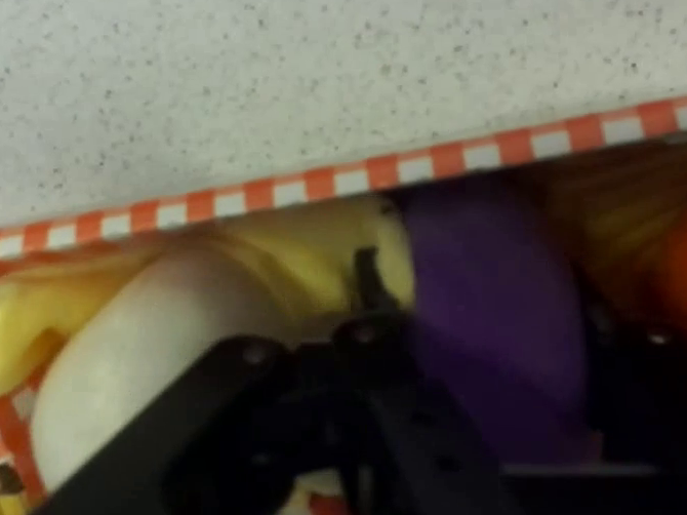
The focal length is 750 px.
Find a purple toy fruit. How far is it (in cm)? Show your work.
Position in the image: (496, 276)
Edge pixels: (416, 332), (581, 313)
Span in the image = sqrt((581 - 416)^2 + (332 - 313)^2) = 166 px
True span ≈ 3.2 cm
Depth = focal length * true span / span in the image = 750 * 3.2 / 166 = 14.5 cm
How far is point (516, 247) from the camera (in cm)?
15.1
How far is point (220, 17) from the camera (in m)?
0.214
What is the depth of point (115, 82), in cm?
22.5
